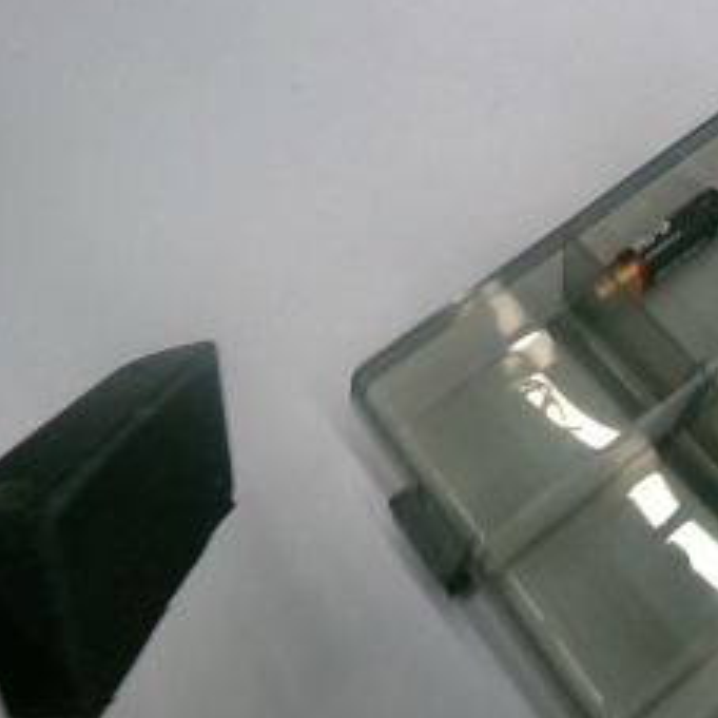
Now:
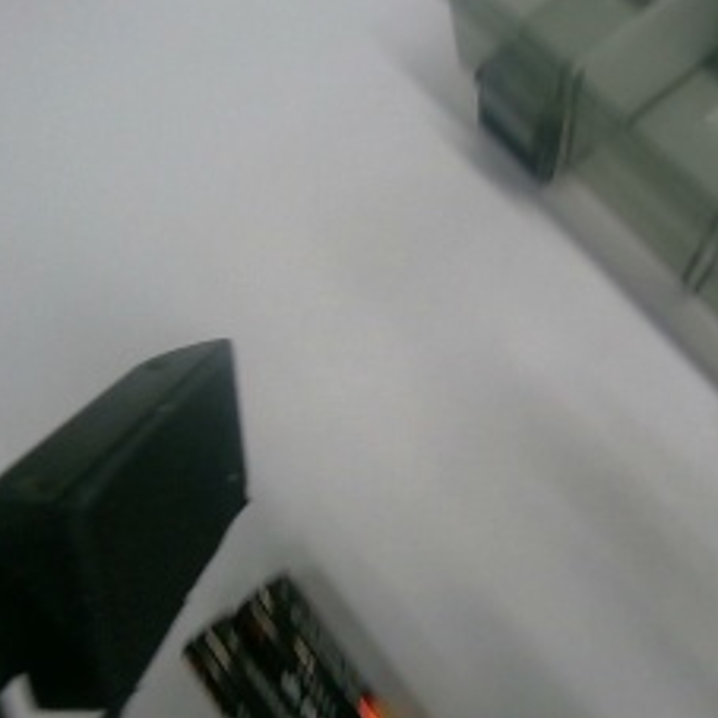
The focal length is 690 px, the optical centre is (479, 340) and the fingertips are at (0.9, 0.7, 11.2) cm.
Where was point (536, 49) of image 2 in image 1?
[437, 508]
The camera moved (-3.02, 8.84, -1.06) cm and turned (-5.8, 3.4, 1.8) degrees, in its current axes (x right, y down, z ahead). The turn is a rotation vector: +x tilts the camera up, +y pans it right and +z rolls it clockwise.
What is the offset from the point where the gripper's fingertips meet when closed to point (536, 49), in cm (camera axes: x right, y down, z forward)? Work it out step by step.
Match in image 1: (437, 508)
Lens distortion: small
Without the rotation = (437, 508) rotated by (5.8, -3.4, -1.8) degrees = (401, 438)
Shift in y = 438 - 49 = 389 px
Pixels from centre = 438 - 340 = 98 px
Depth = (focal length * move down - pixels from centre * move ahead) / shift = (690 * 8.84 - 98 * (-1.06)) / 389 = (6099.6 - (-103.88)) / 389 = 6203.48 / 389 = 15.9 cm
Right of the camera = (x - centre x) * depth / focal length = (536 - 479) * 15.9 / 690 = 1.3 cm
Down from the camera = (y - centre y) * depth / focal length = (49 - 340) * 15.9 / 690 = -6.7 cm
From the fingertips = (right, down, depth) - fingertips = (1.3, -6.7, 15.9) - (0.9, 0.7, 11.2) = (0.4, -7.4, 4.7) cm
Between the fingers? no
